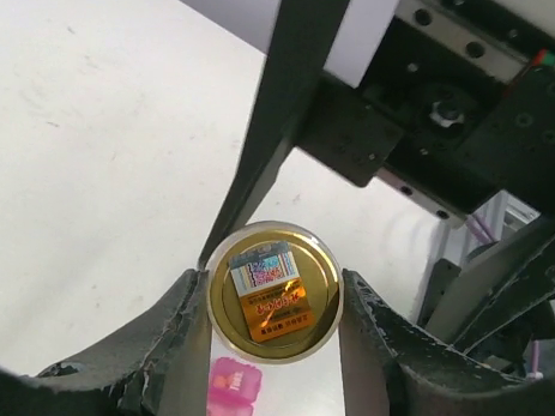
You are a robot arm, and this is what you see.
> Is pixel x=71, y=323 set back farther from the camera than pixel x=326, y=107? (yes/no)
yes
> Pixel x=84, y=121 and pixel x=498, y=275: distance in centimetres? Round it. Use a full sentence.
Measured in 3D, the distance from pixel x=84, y=121 to pixel x=498, y=275 is 44 centimeters.
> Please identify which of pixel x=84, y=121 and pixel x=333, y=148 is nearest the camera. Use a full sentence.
When pixel x=84, y=121 and pixel x=333, y=148 are compared by distance to the camera, the closer is pixel x=333, y=148.
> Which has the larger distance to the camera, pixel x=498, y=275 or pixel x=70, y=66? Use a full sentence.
As for pixel x=498, y=275 and pixel x=70, y=66, the farther away is pixel x=70, y=66.
